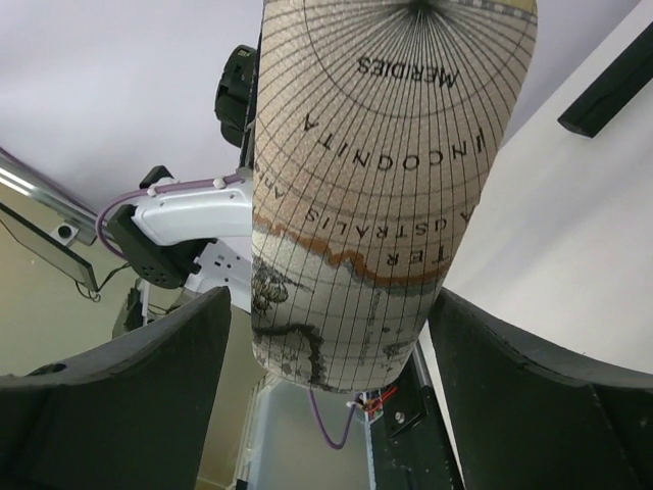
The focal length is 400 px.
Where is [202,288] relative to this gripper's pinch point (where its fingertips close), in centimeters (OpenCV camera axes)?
(-14.6, 4.3, 33.6)

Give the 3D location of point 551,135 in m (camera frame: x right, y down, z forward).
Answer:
(0.351, -0.158, 0.613)

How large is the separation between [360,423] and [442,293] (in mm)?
550

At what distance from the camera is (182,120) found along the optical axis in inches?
28.53

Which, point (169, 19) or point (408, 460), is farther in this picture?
point (169, 19)

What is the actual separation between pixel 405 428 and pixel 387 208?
1.638 feet

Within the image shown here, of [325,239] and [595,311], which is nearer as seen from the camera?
[325,239]

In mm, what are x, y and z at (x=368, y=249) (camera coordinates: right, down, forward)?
(12, 3, 106)

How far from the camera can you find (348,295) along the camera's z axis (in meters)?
0.115

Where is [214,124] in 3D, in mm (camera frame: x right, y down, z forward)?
(-197, -205, 724)

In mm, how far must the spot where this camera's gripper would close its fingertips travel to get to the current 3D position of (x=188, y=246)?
359

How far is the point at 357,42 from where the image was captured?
3.18 inches

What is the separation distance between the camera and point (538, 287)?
1.554 feet

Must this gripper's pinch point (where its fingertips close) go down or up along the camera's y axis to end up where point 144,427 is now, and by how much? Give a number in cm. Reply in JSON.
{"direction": "down", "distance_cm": 2.2}

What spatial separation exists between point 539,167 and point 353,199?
59.7 centimetres

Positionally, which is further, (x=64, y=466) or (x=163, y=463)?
(x=163, y=463)

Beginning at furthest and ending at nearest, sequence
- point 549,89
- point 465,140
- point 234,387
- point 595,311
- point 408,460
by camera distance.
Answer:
1. point 234,387
2. point 549,89
3. point 408,460
4. point 595,311
5. point 465,140

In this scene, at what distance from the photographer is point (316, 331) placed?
0.124m

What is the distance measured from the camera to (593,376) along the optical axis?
0.062 metres

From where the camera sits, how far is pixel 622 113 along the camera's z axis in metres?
0.514

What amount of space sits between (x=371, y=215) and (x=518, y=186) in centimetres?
59.1

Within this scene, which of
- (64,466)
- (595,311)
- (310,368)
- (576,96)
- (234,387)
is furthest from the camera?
(234,387)

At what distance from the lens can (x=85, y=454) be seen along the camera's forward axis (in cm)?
6.4

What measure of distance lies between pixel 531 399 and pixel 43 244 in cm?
85.7

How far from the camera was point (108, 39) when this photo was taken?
0.655 m

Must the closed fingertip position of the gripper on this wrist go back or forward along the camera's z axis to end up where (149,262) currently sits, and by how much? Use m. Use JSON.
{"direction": "forward", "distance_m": 0.304}

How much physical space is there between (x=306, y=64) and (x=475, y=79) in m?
0.036
